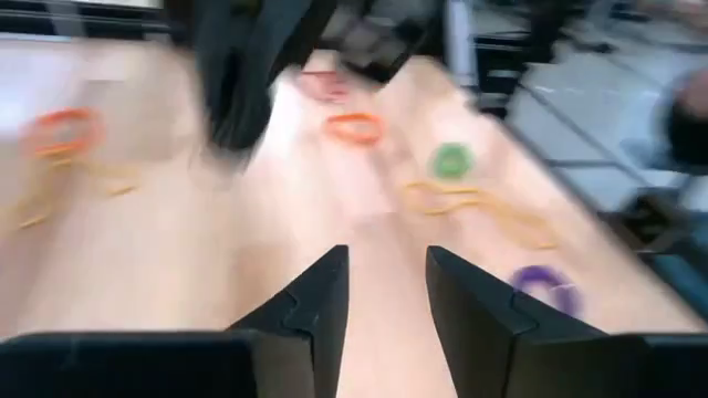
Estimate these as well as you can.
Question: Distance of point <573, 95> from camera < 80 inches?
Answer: nope

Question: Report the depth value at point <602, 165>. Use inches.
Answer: 83.5

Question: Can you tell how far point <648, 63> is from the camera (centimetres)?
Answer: 346.7

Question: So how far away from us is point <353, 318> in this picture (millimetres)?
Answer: 231

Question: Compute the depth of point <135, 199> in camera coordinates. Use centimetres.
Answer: 27.2

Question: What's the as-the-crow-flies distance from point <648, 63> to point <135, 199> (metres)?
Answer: 4.602

